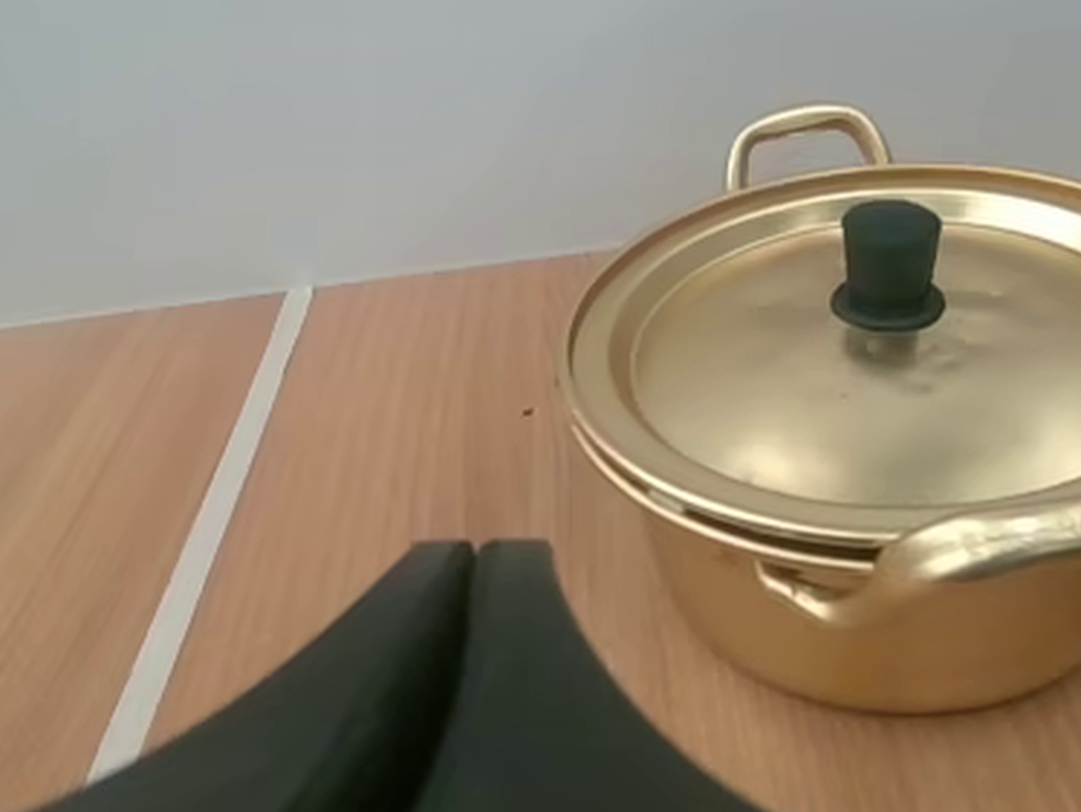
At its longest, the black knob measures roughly 0.033 m.
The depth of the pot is 0.234 m.
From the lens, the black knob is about 0.267 m away.
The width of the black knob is 0.021 m.
